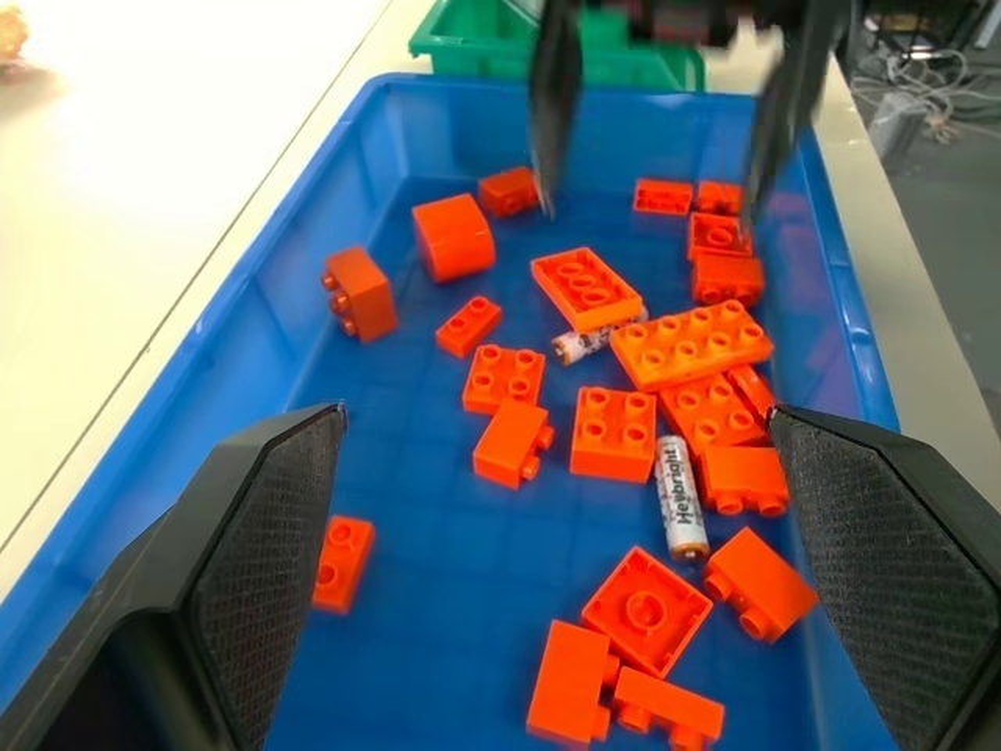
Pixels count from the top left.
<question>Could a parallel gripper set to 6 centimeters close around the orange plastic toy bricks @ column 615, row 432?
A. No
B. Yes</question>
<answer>B. Yes</answer>
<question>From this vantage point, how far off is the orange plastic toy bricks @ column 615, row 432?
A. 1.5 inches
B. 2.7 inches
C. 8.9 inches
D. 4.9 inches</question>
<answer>C. 8.9 inches</answer>
